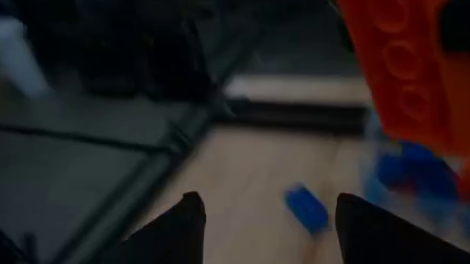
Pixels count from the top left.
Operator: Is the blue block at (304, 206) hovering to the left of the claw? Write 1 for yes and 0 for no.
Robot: 0
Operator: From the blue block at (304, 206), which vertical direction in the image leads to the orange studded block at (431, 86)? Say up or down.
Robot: Up.
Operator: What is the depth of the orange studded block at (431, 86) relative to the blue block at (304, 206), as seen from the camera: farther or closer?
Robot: Closer.
